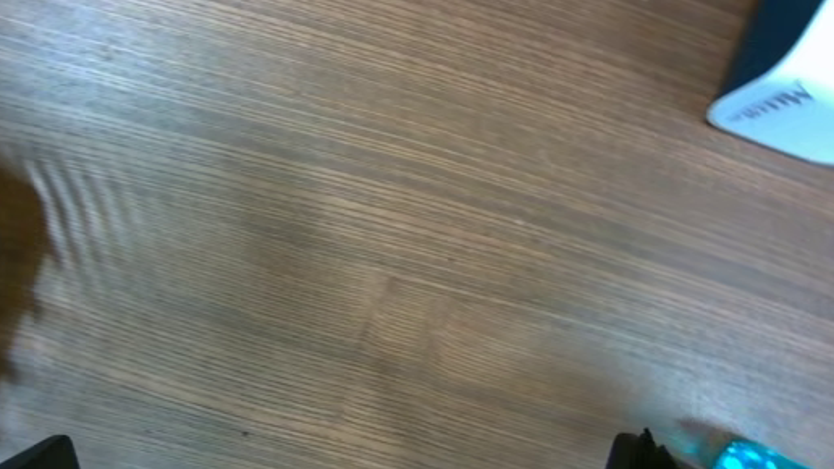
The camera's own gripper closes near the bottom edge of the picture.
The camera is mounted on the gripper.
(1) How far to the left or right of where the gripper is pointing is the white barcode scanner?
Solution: Roughly 8.1 in right.
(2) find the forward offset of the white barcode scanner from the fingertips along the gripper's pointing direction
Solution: It's 7.2 in.
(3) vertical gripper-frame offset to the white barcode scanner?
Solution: 1.5 in up in the tool frame.
